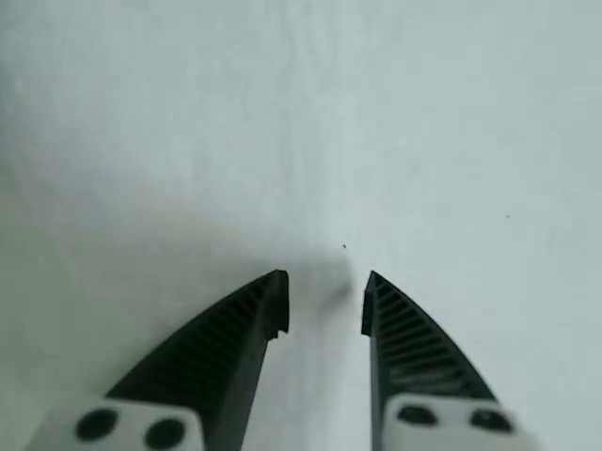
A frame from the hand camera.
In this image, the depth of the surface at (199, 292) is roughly 12.5 cm.
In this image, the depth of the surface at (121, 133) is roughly 11.7 cm.
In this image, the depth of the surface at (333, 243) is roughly 13.1 cm.
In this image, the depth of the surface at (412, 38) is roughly 13.1 cm.
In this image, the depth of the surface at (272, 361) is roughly 13.0 cm.
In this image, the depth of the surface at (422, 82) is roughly 13.3 cm.
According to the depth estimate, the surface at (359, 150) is 13.1 cm from the camera.
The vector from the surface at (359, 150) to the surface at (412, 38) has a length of 3.8 cm.
